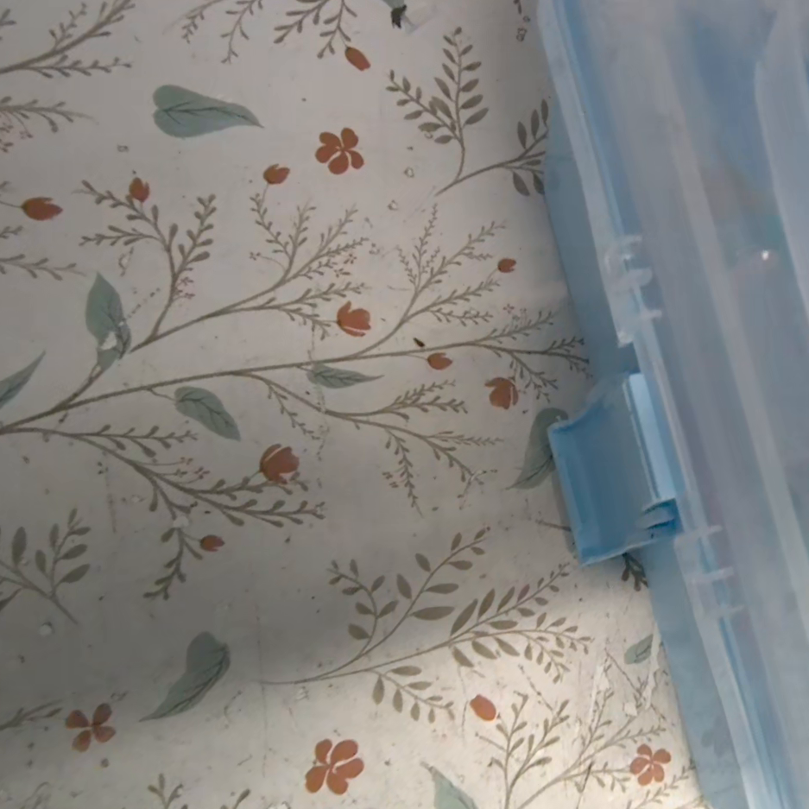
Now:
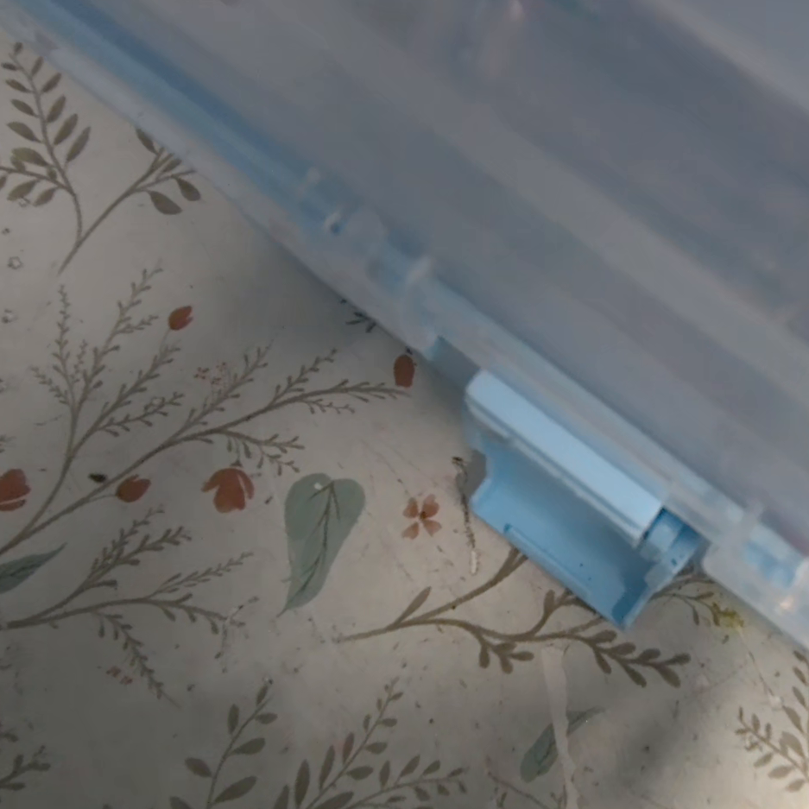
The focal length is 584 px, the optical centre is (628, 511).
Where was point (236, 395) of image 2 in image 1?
[526, 334]
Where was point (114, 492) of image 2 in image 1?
[426, 357]
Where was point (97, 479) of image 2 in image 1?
[418, 343]
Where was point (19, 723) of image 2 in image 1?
[312, 480]
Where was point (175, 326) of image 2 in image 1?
[501, 269]
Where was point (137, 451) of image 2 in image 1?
[450, 338]
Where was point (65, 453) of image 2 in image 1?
[401, 316]
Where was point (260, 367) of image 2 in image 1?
[547, 323]
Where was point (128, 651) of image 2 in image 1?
[401, 466]
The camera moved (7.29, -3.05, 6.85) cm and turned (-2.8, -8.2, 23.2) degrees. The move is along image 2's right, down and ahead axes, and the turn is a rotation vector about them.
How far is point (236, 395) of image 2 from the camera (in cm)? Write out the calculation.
Same point in image 1: (526, 334)
Lens distortion: small, but non-square pixels can throw off triangulation
Depth ~ 15.5 cm
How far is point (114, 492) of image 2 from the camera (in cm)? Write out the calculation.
Same point in image 1: (426, 357)
Lens distortion: small, but non-square pixels can throw off triangulation
Depth ~ 15.0 cm
